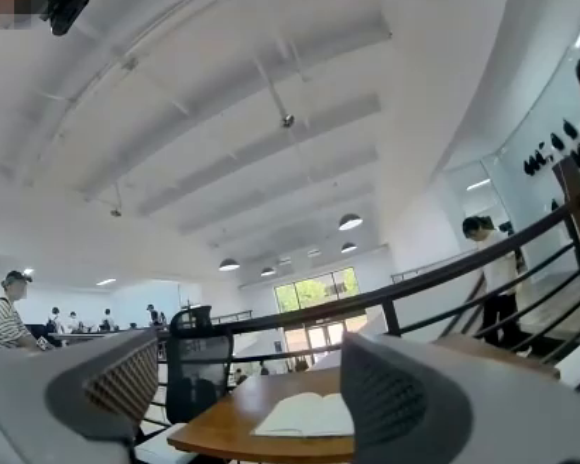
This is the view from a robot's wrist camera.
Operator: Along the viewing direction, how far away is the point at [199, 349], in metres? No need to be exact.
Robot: It's about 1.0 meters away.
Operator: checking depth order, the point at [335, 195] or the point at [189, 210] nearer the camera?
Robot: Looks like the point at [189, 210].
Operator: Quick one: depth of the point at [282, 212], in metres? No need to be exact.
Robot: Looks like 5.9 meters.
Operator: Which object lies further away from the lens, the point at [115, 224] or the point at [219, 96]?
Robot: The more distant is the point at [115, 224].
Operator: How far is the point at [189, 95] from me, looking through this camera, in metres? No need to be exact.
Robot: Roughly 2.2 meters from the viewpoint.
